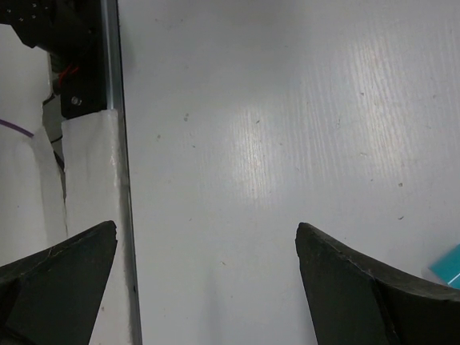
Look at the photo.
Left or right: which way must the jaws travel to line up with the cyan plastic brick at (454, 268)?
Right.
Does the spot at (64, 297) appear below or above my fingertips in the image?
Below.
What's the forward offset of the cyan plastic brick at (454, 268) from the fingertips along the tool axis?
About 19 millimeters.
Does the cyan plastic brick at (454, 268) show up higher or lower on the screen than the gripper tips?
Lower.
